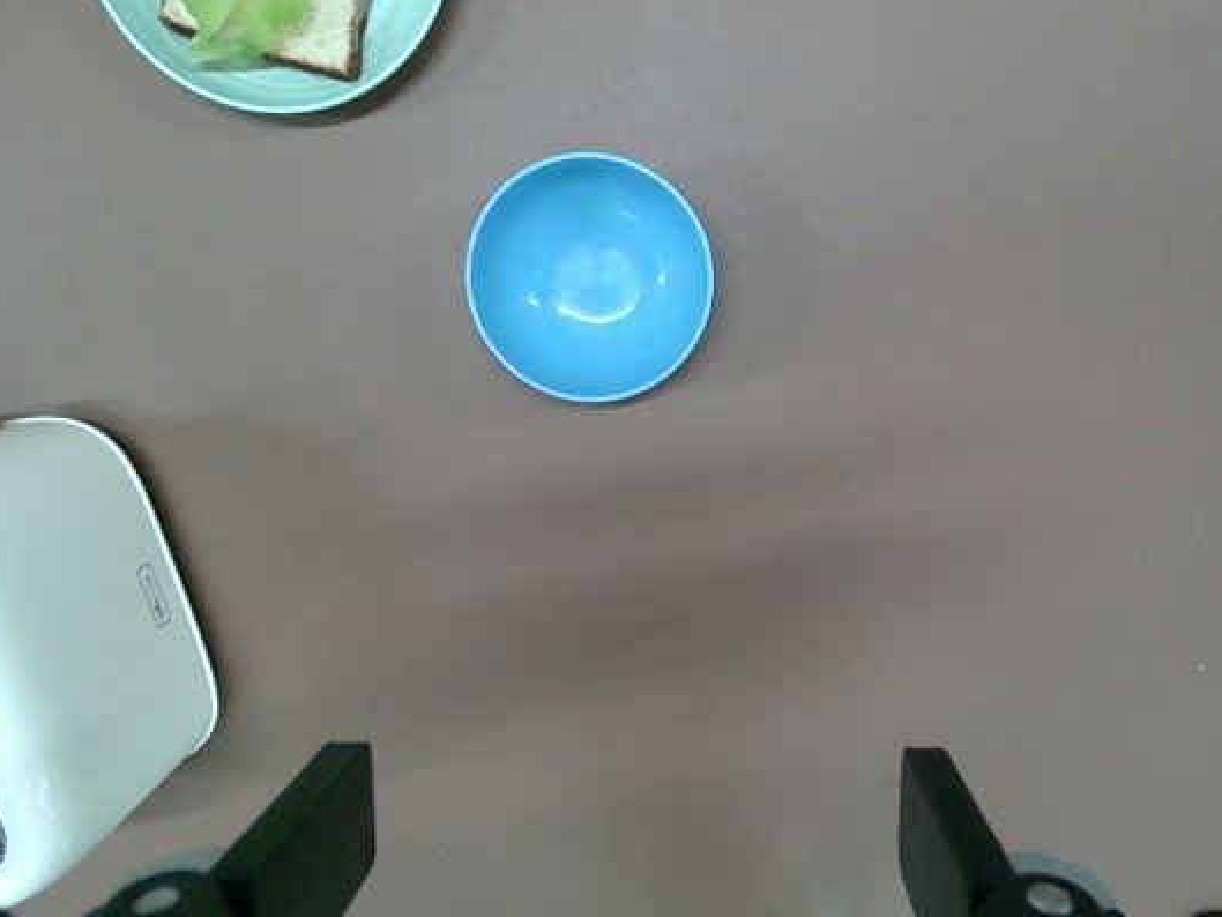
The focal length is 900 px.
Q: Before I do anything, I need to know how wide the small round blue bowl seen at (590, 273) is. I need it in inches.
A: 5.3 inches
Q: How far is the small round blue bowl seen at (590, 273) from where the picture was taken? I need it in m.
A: 0.525 meters
